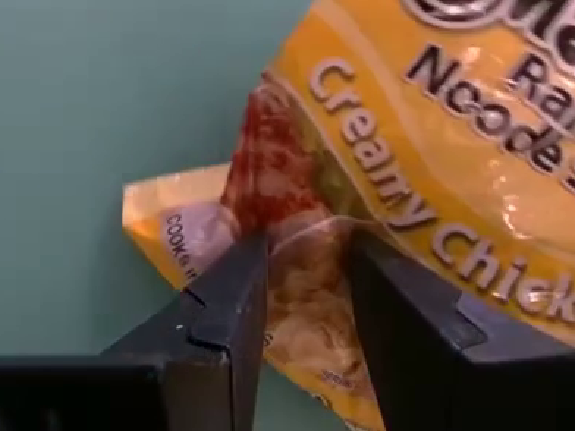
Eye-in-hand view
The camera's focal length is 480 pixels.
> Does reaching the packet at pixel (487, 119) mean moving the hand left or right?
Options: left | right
right
